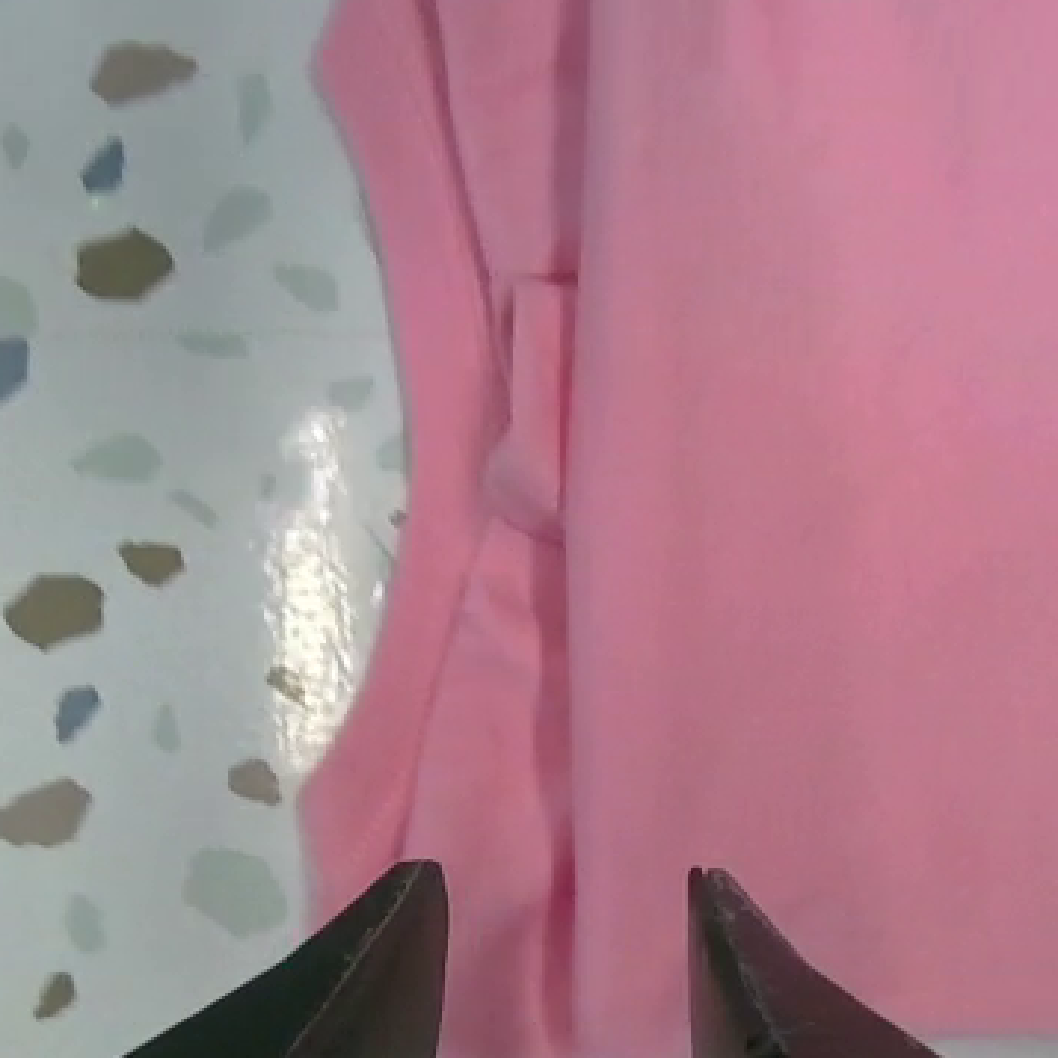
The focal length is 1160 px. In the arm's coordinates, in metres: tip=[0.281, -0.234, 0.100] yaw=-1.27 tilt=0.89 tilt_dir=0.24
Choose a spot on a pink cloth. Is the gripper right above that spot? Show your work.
Pink cloth: pixel (940, 377)
Spot straight below the gripper: (549, 846)
Error right in the picture ~ 0.075 m
Error up in the picture ~ 0.090 m
Picture right, in the arm's axes = (cos(yaw), sin(yaw)) = (cos(-1.27), sin(-1.27)) = (0.296, -0.955)
Picture up, in the arm's axes = (-sin(yaw), cos(yaw)) = (0.955, 0.296)
Move = error right * picture right + error up * picture up = 0.075 * (0.296, -0.955) + 0.090 * (0.955, 0.296) = (0.108, -0.045) m
Goal = tip + move = (0.281, -0.234) + (0.108, -0.045) = (0.389, -0.279) m
Distance to move = sqrt(0.108**2 + (-0.045)**2) = 0.117 m
Lined up (within 0.02 m)? 0.117 >= 0.02, so no
